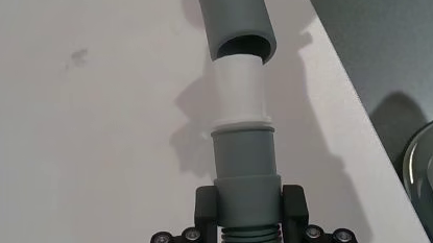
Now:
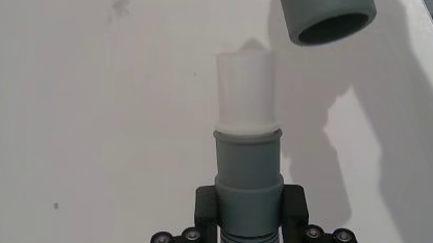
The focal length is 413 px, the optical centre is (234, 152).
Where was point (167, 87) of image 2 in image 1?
[113, 128]
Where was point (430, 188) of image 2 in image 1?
[349, 223]
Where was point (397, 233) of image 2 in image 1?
out of view
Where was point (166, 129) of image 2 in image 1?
[108, 167]
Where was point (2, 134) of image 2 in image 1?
out of view
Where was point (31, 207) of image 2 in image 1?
out of view
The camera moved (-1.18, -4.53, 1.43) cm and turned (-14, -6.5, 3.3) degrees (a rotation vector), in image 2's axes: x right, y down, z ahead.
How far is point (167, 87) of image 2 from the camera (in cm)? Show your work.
In image 1: (113, 128)
Lens distortion: small
Corrected for the turn = (113, 128) rotated by (14, 6.5, -3.3) degrees = (154, 31)
Disparity in y = 31 - 87 = -56 px
Pixels from centre = 31 - 152 = -121 px
Depth = (focal length * move down - pixels from centre * move ahead) / disparity = (413 * (-4.53) - (-121) * 1.43) / (-56) = (-1870.89 - (-173.03)) / (-56) = -1697.86 / (-56) = 30.3 cm
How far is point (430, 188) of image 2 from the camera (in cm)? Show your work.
In image 1: (349, 223)
Lens distortion: small
Corrected for the turn = (349, 223) rotated by (14, 6.5, -3.3) degrees = (401, 114)
Disparity in y = 114 - 188 = -74 px
Pixels from centre = 114 - 152 = -38 px
Depth = (focal length * move down - pixels from centre * move ahead) / disparity = (413 * (-4.53) - (-38) * 1.43) / (-74) = (-1870.89 - (-54.34)) / (-74) = -1816.55 / (-74) = 24.5 cm
